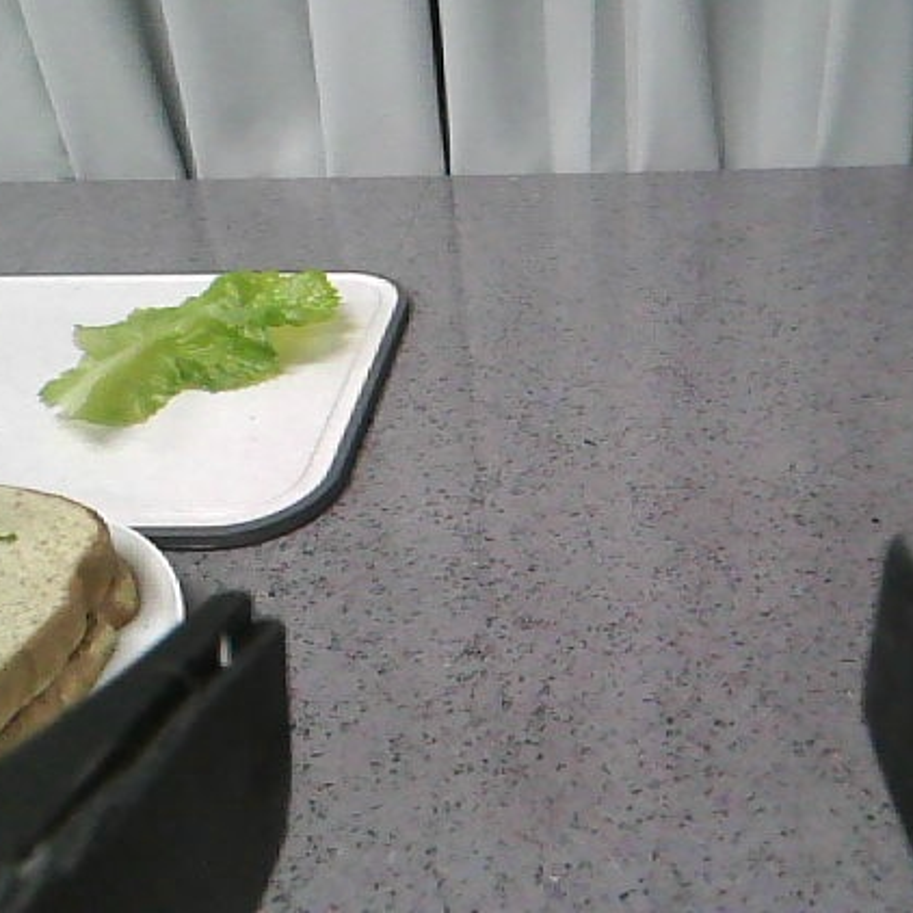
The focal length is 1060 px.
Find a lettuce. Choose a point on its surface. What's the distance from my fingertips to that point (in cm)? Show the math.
Where the fingertips would meet: at (576, 661), depth ≈ 11.7 cm
Lettuce: at (189, 342), depth ≈ 53.1 cm
Ahead = object depth - fingertip depth = 53.1 - 11.7 = 41.4 cm
Right of the fingertips ≈ -18.2 cm
Down from the fingertips ≈ -4.5 cm
Straight-line distance = √(ahead² + right² + down²) = √(41.4² + (-18.2)² + (-4.5)²) = 45.4 cm
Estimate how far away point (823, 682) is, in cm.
35.1
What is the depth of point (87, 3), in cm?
73.7
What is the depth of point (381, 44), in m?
0.748
